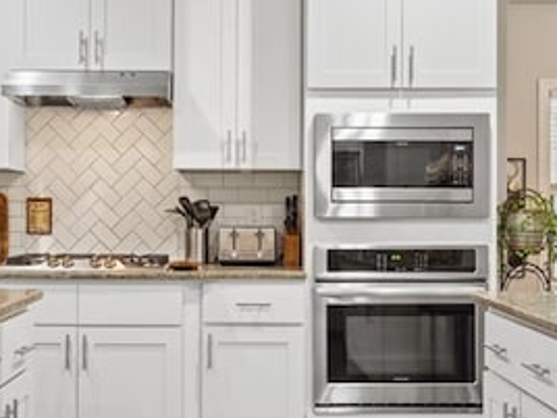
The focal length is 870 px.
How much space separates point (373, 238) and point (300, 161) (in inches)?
20.9

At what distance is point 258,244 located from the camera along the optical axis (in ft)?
13.7

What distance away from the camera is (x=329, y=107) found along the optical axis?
3.91m

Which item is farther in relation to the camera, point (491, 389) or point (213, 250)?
point (213, 250)

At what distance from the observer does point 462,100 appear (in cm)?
393

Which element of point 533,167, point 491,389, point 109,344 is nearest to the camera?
point 491,389

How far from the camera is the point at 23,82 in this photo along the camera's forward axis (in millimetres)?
3927

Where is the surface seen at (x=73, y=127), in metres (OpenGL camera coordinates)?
(-1.05, 0.41, -4.43)

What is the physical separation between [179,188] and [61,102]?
0.73 metres

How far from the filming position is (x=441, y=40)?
3921 millimetres

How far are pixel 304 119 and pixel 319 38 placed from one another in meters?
0.36

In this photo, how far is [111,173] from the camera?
4.44 metres

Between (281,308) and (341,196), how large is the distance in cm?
56

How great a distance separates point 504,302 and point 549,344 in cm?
37

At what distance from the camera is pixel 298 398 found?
12.7 ft

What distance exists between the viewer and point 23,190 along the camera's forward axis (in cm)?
443

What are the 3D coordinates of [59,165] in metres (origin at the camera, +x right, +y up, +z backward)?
(-1.12, 0.22, -4.43)

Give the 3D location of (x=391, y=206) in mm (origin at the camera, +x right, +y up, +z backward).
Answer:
(498, 9, -3887)

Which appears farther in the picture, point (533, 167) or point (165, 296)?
point (533, 167)

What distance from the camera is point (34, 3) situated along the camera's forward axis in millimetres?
3983

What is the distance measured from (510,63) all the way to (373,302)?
4210 mm

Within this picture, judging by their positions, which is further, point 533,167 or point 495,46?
point 533,167

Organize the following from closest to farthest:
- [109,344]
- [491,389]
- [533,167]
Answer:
[491,389] → [109,344] → [533,167]
